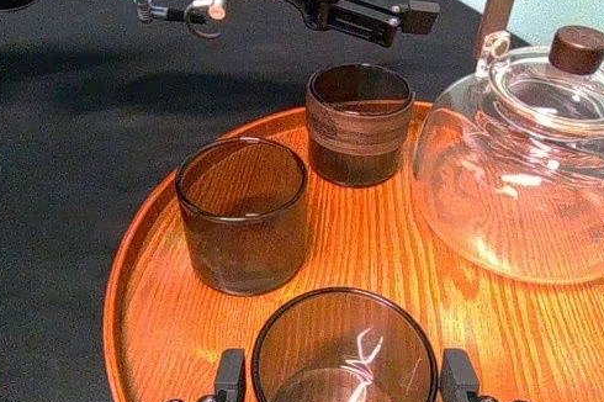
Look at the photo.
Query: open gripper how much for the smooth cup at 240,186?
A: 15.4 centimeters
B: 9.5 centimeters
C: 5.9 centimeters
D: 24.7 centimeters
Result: C
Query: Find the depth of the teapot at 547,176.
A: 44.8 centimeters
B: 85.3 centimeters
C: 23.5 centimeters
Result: C
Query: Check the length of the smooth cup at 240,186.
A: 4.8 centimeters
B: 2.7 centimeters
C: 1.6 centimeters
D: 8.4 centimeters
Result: D
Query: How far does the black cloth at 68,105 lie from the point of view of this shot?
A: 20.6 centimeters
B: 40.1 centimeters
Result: B
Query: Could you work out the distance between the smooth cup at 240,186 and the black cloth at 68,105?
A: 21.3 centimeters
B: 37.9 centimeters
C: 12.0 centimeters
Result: A
